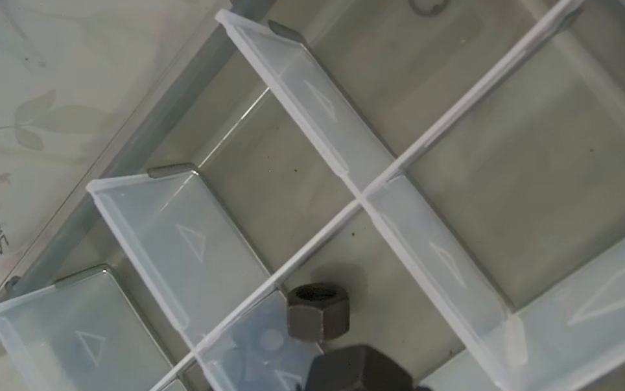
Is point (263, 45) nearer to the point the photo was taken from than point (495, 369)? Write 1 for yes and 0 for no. 0
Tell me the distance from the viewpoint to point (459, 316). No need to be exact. 11 centimeters
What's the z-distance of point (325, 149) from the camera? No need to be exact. 11 centimeters
